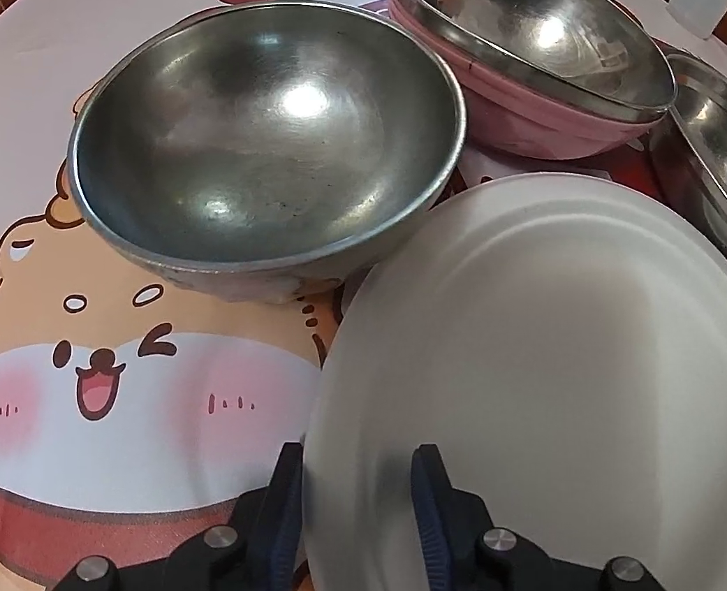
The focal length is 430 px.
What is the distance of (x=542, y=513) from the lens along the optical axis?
4.77 inches

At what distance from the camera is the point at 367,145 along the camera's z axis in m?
0.130

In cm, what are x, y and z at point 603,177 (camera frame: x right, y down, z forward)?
(11.6, -6.1, 18.1)

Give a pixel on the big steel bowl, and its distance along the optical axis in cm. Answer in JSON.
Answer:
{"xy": [265, 155], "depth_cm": 13.4}

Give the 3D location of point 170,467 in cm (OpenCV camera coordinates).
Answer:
(-6.2, 5.3, 11.9)

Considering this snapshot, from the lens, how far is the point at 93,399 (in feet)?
0.408

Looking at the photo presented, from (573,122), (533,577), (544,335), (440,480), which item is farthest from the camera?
(544,335)

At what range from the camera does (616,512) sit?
122mm

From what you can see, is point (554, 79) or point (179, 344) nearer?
point (554, 79)

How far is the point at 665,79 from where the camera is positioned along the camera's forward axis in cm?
12.9

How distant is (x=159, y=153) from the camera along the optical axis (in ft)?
0.394

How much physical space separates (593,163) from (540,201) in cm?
6.9

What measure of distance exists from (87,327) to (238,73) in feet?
0.343

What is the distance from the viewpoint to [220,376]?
0.432ft

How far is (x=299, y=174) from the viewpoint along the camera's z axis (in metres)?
0.134

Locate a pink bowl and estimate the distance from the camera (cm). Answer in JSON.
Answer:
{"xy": [531, 93], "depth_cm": 11.6}

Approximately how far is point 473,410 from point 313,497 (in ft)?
0.195

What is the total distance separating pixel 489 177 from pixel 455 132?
74 millimetres

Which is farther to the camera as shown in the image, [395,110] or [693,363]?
[693,363]
